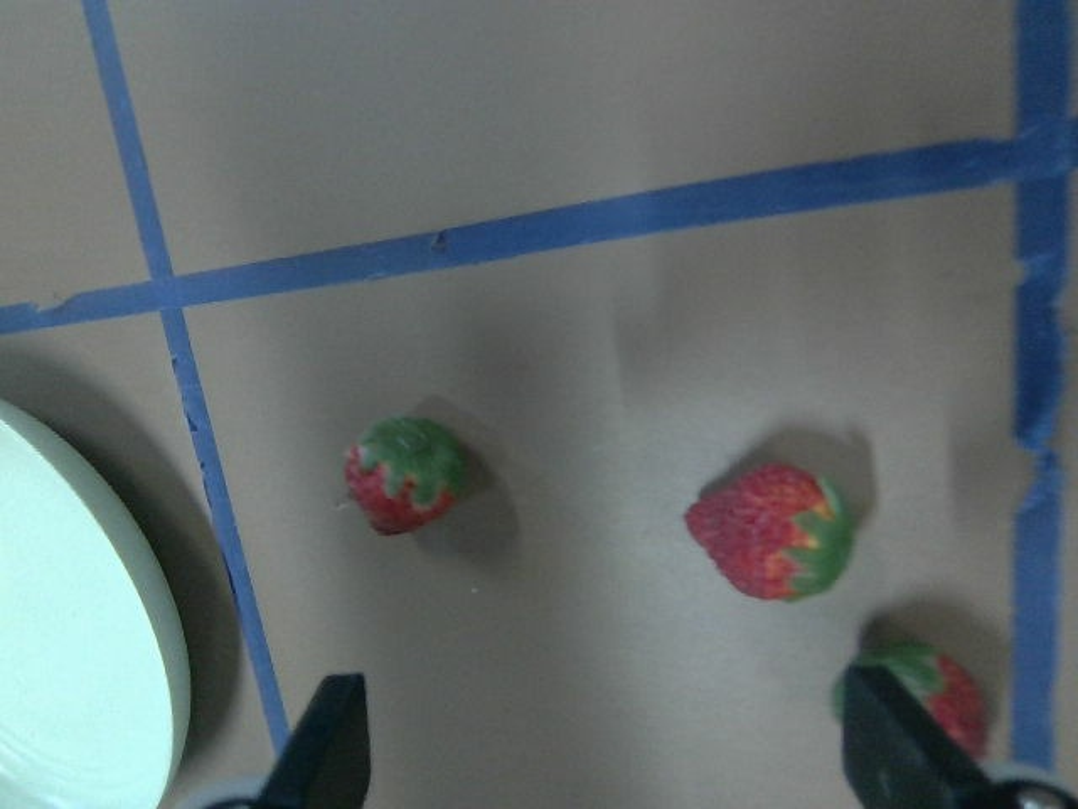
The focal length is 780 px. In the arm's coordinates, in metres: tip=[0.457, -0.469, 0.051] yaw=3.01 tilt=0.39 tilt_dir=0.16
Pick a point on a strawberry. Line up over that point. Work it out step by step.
Strawberry: pixel (777, 530)
Going straight down, the gripper lands at: (662, 581)
Offset right in the picture ≈ 0.031 m
Offset up in the picture ≈ 0.028 m
Picture right, in the arm's axes = (cos(yaw), sin(yaw)) = (cos(3.01), sin(3.01)) = (-0.991, 0.131)
Picture up, in the arm's axes = (-sin(yaw), cos(yaw)) = (-0.131, -0.991)
Move = offset right × picture right + offset up × picture up = 0.031 × (-0.991, 0.131) + 0.028 × (-0.131, -0.991) = (-0.034, -0.024) m
New position = tip + move = (0.457, -0.469) + (-0.034, -0.024) = (0.423, -0.493) m
Length of the move = √((-0.034)² + (-0.024)²) = 0.042 m
Lined up already (within 0.02 m)? 0.042 ≥ 0.02, so no
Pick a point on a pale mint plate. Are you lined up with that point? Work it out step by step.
Pale mint plate: pixel (95, 675)
Going straight down, the gripper lands at: (662, 581)
Offset right in the picture ≈ -0.222 m
Offset up in the picture ≈ -0.071 m
Picture right, in the arm's axes = (cos(yaw), sin(yaw)) = (cos(3.01), sin(3.01)) = (-0.991, 0.131)
Picture up, in the arm's axes = (-sin(yaw), cos(yaw)) = (-0.131, -0.991)
Move = offset right × picture right + offset up × picture up = -0.222 × (-0.991, 0.131) + (-0.071) × (-0.131, -0.991) = (0.229, 0.041) m
New position = tip + move = (0.457, -0.469) + (0.229, 0.041) = (0.686, -0.428) m
Length of the move = √(0.229² + 0.041²) = 0.233 m
Lined up (within 0.02 m)? 0.233 ≥ 0.02, so no
